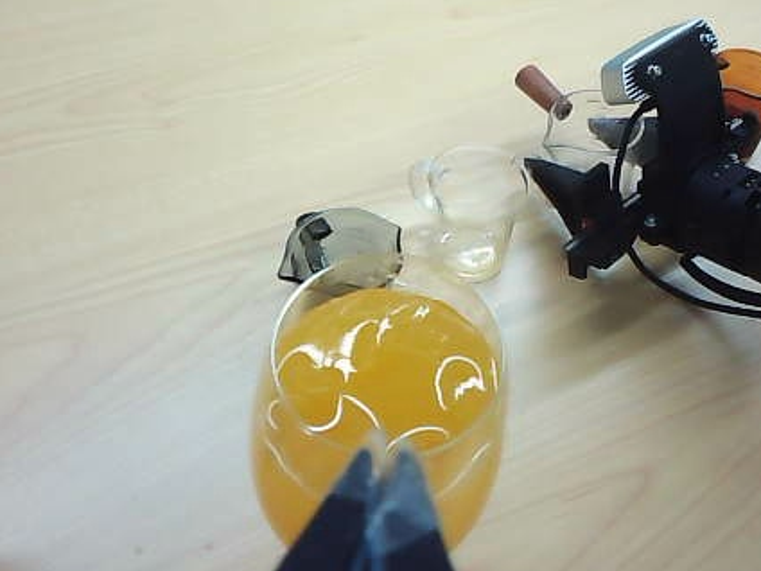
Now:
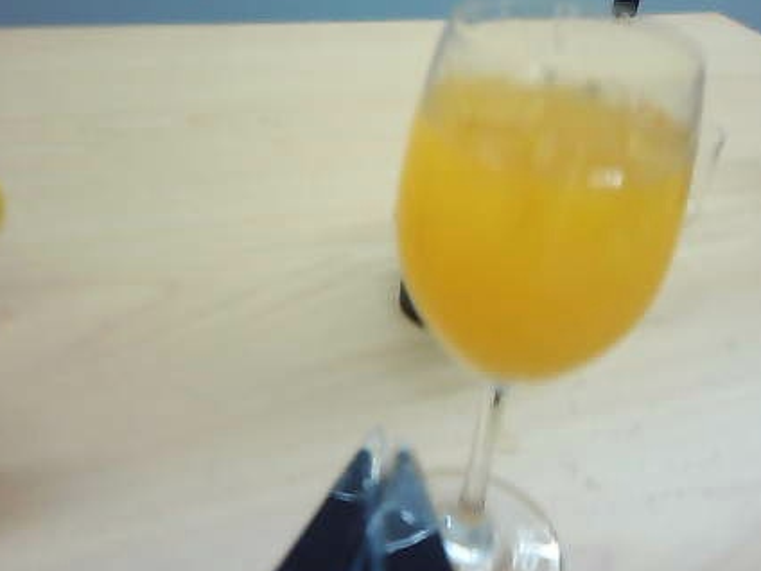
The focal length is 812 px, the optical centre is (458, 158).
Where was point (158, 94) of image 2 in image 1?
[32, 76]
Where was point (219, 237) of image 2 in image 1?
[118, 269]
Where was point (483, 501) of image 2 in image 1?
hidden
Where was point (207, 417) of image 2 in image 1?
[129, 489]
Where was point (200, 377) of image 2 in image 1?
[118, 445]
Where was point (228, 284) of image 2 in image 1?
[133, 329]
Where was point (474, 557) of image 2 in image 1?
out of view
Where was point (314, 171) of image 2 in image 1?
[206, 165]
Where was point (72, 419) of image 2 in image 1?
[9, 510]
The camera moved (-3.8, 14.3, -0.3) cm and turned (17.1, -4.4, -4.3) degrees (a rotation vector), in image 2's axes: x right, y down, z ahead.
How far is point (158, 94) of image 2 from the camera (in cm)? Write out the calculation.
Same point in image 1: (32, 76)
Lens distortion: small
Corrected for the turn = (32, 76) rotated by (-17.1, 4.4, 4.3) degrees = (104, 290)
Disparity in y = 290 - 94 = 196 px
Pixels from centre = 290 - 158 = 132 px
Depth = (focal length * move down - pixels from centre * move ahead) / disparity = (812 * 14.3 - 132 * (-0.3)) / 196 = (11611.6 - (-39.6)) / 196 = 11651.2 / 196 = 59.4 cm
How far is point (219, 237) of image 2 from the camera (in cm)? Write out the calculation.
Same point in image 1: (118, 269)
Lens distortion: small
Corrected for the turn = (118, 269) rotated by (-17.1, 4.4, 4.3) degrees = (147, 500)
Disparity in y = 500 - 237 = 263 px
Pixels from centre = 500 - 158 = 342 px
Depth = (focal length * move down - pixels from centre * move ahead) / disparity = (812 * 14.3 - 342 * (-0.3)) / 263 = (11611.6 - (-102.6)) / 263 = 11714.2 / 263 = 44.5 cm
